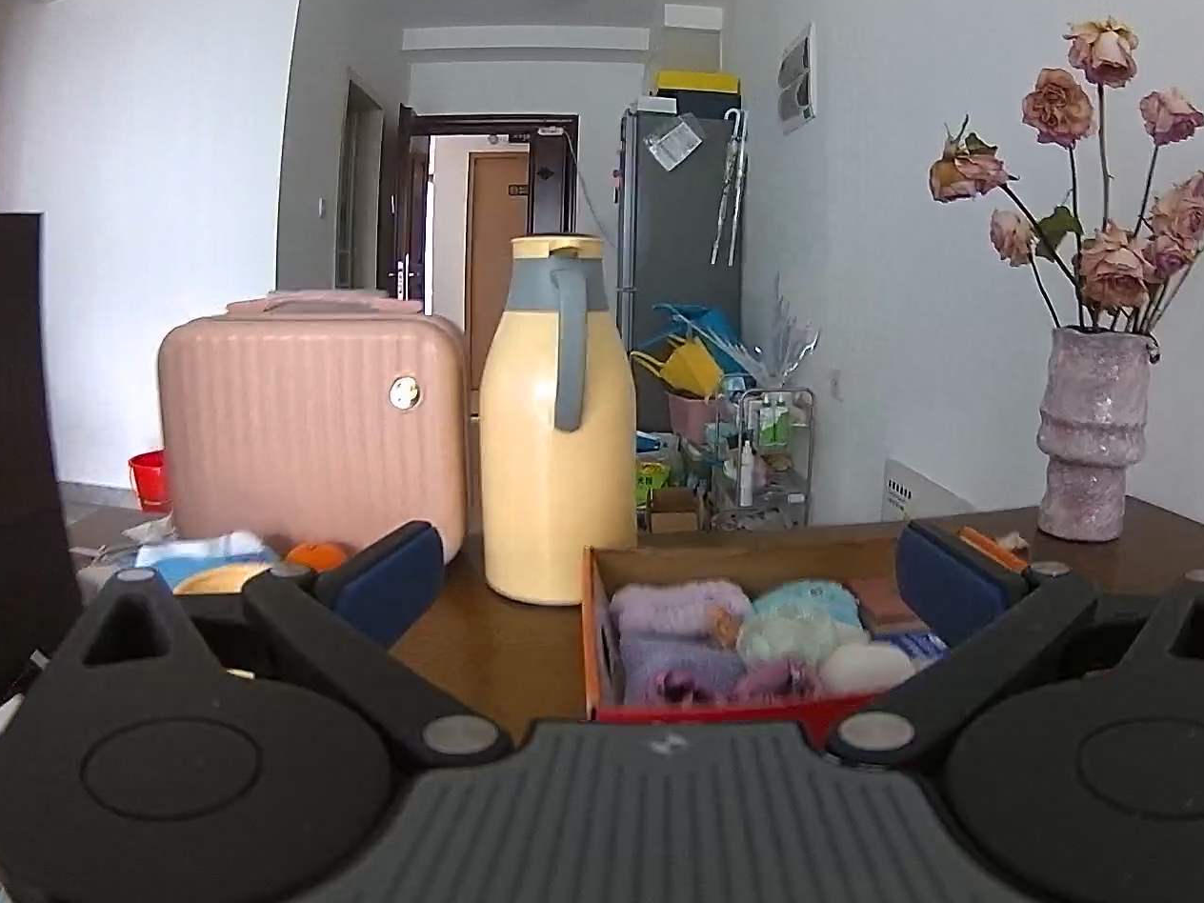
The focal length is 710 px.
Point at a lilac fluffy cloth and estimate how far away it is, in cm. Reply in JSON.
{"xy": [676, 606], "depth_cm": 49.4}
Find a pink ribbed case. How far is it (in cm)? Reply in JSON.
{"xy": [309, 434], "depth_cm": 56.5}
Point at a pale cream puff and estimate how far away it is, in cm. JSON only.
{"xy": [788, 638], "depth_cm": 39.9}
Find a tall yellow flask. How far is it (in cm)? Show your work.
Location: (559, 438)
Endpoints: (556, 235), (559, 607)
Size in the image = √((559 - 556)² + (607 - 235)²) = 372 px
Actual size ≈ 31.0 cm
Distance from the camera = focal length × actual size / size in the image = 710 × 31.0 / 372 = 59.2 cm
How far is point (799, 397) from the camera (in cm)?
230.9
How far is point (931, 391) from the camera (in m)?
1.530
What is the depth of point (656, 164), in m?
3.163
